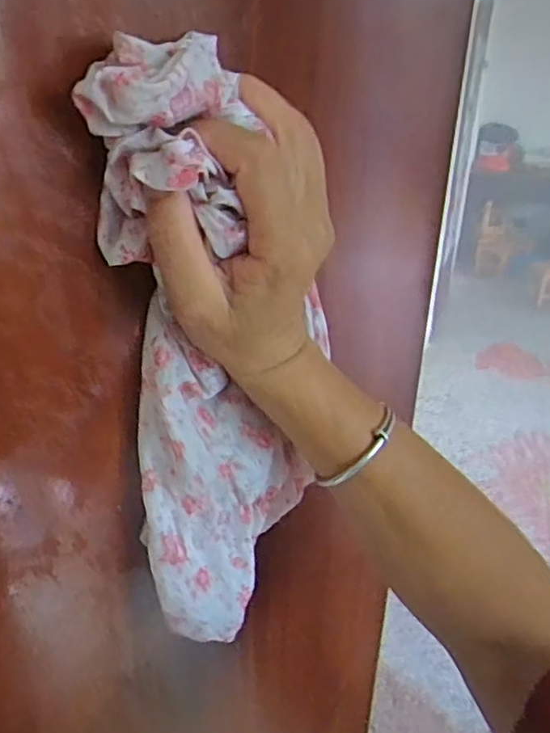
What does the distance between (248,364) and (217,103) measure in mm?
123

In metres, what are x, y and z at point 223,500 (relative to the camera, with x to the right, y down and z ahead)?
(-0.030, 0.078, 0.354)

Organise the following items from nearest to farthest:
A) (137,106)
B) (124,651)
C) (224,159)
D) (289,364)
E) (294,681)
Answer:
(137,106) → (224,159) → (289,364) → (124,651) → (294,681)

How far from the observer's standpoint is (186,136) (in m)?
0.249

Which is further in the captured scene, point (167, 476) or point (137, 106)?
point (167, 476)

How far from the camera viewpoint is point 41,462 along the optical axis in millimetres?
305

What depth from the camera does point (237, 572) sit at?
370mm

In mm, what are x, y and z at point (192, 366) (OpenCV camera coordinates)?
(-43, 0, 323)

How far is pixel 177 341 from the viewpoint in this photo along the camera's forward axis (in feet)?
1.052

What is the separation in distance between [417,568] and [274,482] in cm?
9.7

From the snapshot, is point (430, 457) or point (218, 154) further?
point (430, 457)

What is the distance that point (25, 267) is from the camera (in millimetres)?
266

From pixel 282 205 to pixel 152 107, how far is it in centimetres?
6.6

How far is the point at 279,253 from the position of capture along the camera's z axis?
26.6 centimetres

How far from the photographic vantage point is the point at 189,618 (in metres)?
0.361

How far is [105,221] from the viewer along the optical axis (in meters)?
0.280

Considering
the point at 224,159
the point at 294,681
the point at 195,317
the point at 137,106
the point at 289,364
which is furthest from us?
the point at 294,681

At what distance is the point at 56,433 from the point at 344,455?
0.150 m

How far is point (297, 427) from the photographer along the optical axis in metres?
0.331

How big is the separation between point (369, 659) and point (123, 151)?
41.28 inches

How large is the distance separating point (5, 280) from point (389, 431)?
203mm

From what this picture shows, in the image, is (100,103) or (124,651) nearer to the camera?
(100,103)

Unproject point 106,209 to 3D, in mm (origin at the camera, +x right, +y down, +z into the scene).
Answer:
(-77, -72, 278)
